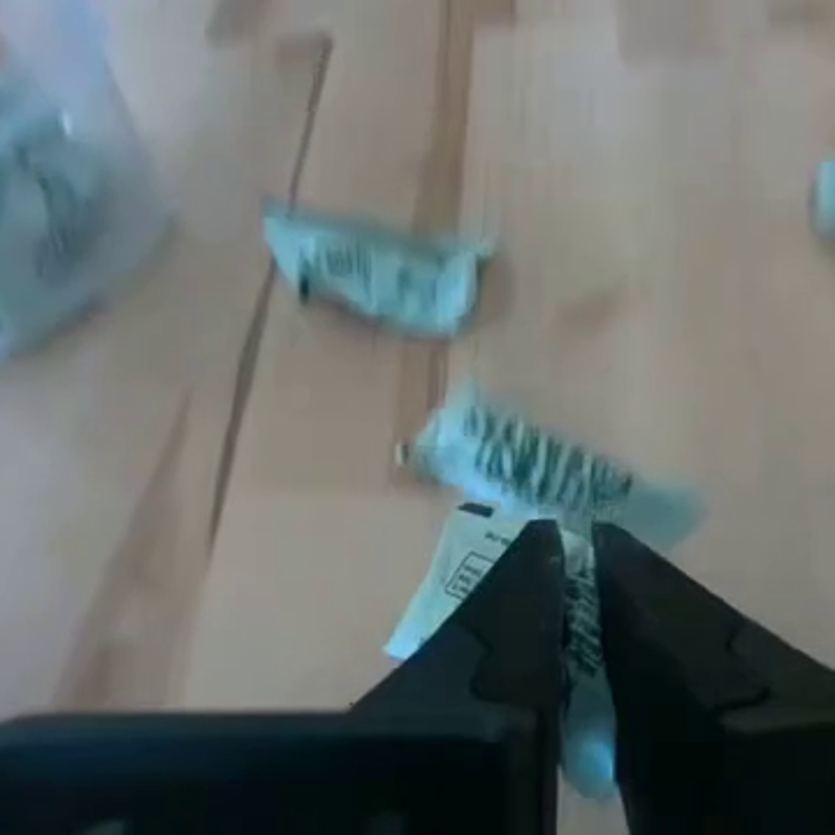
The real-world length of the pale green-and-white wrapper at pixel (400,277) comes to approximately 4.7 centimetres.
